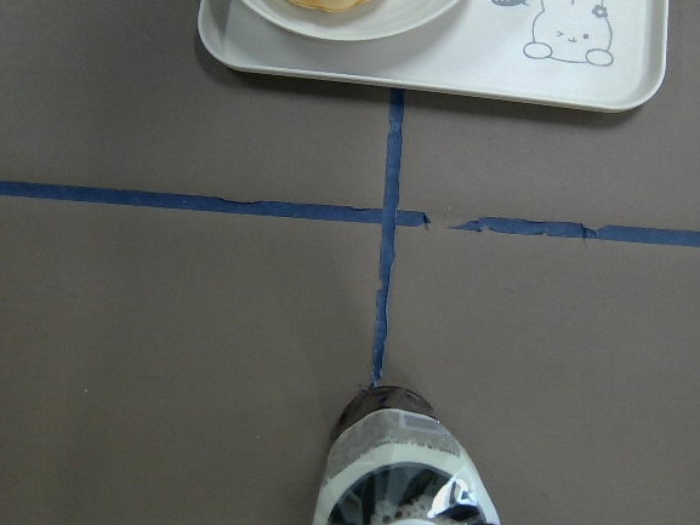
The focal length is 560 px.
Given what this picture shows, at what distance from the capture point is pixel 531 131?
36.8 centimetres

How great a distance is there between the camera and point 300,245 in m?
0.364

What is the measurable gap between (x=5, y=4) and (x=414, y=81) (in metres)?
0.288

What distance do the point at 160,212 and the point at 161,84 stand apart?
88mm

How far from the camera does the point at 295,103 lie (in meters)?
0.375

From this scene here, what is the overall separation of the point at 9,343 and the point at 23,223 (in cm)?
7.8

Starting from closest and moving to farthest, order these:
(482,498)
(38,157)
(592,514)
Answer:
(482,498), (592,514), (38,157)

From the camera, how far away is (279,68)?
37.3cm

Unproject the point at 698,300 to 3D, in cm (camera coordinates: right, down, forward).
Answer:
(22.2, 2.4, 35.3)

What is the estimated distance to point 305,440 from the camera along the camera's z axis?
349mm

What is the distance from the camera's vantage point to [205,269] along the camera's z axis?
14.33 inches

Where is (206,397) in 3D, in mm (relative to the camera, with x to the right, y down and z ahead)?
(-89, 84, 354)

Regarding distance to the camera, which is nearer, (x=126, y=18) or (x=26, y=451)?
(x=26, y=451)

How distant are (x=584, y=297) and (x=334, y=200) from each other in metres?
0.172

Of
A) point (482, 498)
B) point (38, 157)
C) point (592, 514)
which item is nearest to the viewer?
point (482, 498)

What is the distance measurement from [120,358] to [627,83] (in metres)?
0.377

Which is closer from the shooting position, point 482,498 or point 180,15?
point 482,498

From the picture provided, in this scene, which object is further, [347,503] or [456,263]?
[456,263]

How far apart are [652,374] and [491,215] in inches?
5.55

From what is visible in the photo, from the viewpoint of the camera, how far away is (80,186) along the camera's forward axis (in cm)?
37.3

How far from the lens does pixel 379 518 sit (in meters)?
0.176

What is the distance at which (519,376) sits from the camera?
350mm

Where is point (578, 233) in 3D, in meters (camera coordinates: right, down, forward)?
(0.148, -0.019, 0.360)
